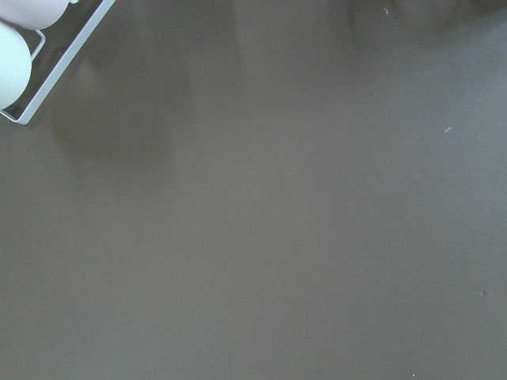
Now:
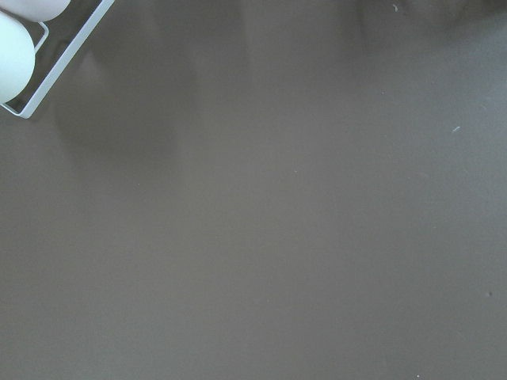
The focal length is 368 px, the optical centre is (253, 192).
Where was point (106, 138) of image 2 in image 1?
[103, 143]
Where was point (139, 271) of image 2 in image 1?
[136, 273]
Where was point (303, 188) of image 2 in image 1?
[297, 189]
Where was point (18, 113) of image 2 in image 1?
[16, 119]
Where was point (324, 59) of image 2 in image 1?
[316, 63]
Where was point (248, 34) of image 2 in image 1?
[241, 39]
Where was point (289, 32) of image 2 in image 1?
[282, 36]
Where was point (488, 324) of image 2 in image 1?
[482, 323]
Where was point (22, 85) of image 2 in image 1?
[19, 91]
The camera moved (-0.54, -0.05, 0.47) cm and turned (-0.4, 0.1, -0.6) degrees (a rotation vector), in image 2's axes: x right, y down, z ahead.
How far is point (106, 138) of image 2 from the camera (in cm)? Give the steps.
Match in image 1: (103, 143)
Lens distortion: small
With the camera's turn undone = (103, 143) rotated by (0.4, -0.1, 0.6) degrees = (103, 139)
Shift in x = 103 - 106 = -3 px, too small to triangulate
Depth ≈ 36.3 cm
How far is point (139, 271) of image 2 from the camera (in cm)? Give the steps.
Match in image 1: (136, 273)
Lens distortion: small
With the camera's turn undone = (136, 273) rotated by (0.4, -0.1, 0.6) degrees = (135, 269)
Shift in x = 135 - 139 = -4 px, too small to triangulate
Depth ≈ 36.3 cm
